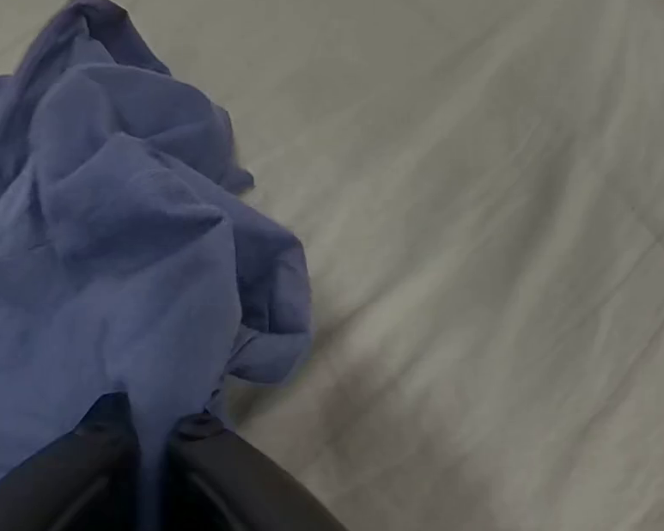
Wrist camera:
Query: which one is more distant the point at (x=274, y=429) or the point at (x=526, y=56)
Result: the point at (x=526, y=56)
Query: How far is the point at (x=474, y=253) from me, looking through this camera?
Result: roughly 19.8 cm
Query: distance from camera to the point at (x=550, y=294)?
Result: roughly 18.5 cm
